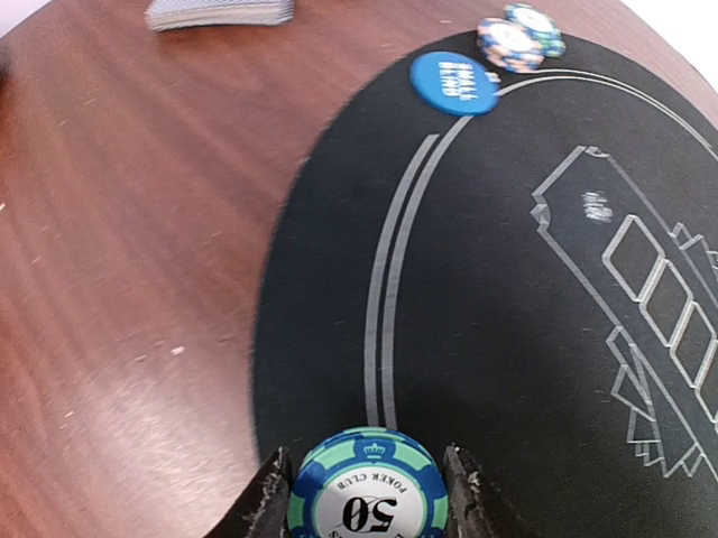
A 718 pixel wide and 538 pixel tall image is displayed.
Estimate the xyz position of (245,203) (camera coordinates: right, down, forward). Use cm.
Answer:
(-5.1, -2.7, 15.8)

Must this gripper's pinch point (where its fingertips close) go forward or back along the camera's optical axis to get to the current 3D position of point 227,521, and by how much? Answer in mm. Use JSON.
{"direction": "back", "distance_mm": 34}

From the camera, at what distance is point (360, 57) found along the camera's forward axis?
0.636 feet

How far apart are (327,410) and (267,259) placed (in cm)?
6.4

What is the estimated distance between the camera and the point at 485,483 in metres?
0.071

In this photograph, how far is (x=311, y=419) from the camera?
5.22 inches

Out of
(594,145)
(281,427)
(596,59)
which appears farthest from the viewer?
(596,59)

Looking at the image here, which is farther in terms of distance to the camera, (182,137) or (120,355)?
(182,137)

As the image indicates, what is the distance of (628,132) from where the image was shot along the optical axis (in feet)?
0.685

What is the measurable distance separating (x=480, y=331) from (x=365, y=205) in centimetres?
7.2

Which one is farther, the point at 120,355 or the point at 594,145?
the point at 594,145

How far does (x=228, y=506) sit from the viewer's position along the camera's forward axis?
119 millimetres

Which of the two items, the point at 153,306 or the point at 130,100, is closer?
the point at 153,306

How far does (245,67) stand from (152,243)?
10.8 cm

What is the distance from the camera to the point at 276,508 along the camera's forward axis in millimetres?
72

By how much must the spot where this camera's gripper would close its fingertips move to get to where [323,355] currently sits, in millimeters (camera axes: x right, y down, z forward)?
(-17, -21, 49)

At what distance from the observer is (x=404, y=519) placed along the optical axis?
0.081 meters

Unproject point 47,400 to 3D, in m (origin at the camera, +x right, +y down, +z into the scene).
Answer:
(-0.138, 0.059, 0.118)

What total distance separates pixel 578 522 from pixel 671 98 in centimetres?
34.1

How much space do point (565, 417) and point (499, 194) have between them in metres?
0.109

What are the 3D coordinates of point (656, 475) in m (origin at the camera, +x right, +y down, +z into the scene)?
(0.156, 0.112, 0.139)

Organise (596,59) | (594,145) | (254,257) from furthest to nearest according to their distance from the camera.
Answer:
(596,59), (594,145), (254,257)

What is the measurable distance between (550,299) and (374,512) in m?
0.124

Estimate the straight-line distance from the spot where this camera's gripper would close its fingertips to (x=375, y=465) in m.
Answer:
0.010

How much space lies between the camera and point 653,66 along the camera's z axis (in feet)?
0.840

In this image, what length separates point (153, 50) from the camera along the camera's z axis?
18.1 cm

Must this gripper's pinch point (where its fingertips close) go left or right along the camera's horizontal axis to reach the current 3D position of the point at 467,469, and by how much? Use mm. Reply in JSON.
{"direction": "right", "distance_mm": 22}
